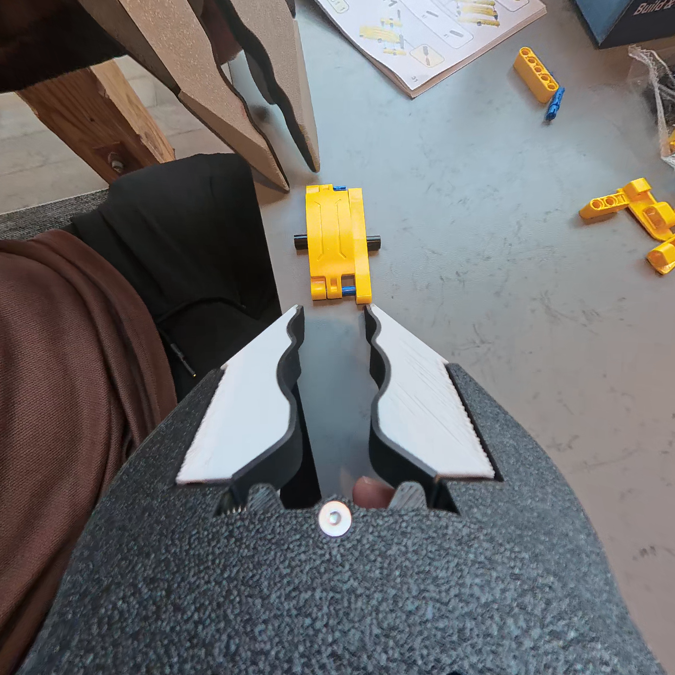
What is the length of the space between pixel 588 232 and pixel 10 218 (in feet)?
5.149

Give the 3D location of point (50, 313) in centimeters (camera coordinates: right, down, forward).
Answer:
(-19.2, -1.6, 18.9)

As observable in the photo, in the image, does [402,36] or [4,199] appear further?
[4,199]

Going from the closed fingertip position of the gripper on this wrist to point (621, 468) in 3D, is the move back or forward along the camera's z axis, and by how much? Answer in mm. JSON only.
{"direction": "back", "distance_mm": 19}

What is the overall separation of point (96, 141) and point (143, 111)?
0.635ft

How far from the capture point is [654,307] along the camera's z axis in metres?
0.152

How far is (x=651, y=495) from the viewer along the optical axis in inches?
5.15

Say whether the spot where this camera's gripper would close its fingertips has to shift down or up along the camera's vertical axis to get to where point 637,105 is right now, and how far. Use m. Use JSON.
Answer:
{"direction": "up", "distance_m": 0.135}

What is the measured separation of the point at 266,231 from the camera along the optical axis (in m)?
0.169

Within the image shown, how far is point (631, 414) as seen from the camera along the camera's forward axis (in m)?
0.139

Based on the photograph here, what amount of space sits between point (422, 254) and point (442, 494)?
5.22 inches

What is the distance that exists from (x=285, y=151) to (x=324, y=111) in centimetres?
4.0

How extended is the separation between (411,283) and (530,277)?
6.6 cm

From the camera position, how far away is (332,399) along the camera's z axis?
5.72 inches

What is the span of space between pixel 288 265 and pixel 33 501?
7.28 inches

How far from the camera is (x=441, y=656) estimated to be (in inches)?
1.48

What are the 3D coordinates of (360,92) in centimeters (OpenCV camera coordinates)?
(1.6, -16.6, 19.2)

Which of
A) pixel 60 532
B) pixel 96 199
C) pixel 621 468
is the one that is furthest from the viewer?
pixel 96 199

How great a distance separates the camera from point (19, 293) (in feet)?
0.596

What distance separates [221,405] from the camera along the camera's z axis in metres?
0.079

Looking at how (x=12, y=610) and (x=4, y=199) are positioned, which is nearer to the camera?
(x=12, y=610)

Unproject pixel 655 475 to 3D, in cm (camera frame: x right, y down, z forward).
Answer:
(14.9, 6.4, 13.3)

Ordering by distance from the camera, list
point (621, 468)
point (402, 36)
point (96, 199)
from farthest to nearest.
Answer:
1. point (96, 199)
2. point (402, 36)
3. point (621, 468)

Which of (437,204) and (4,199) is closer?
(437,204)

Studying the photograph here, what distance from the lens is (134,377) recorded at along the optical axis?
0.716 ft

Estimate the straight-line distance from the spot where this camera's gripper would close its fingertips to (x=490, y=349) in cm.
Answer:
8.3

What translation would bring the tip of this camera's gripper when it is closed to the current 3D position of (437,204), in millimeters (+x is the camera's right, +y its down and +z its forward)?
(61, -66, 17)
